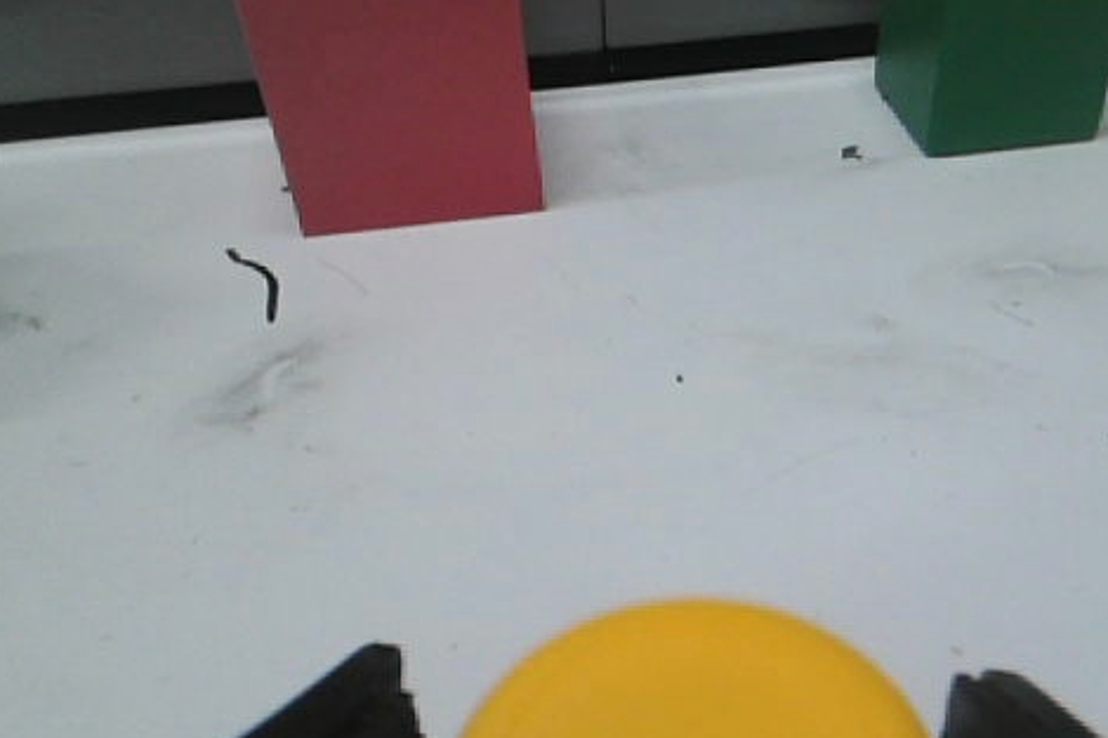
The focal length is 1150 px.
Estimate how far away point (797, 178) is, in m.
0.303
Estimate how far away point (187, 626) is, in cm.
19.2
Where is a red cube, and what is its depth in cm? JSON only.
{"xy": [390, 64], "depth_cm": 25.8}
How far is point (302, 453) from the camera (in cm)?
22.4
